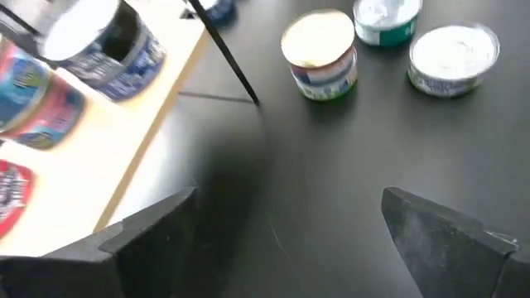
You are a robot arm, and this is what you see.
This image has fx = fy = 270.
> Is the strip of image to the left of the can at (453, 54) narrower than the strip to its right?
No.
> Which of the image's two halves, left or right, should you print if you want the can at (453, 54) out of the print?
Left.
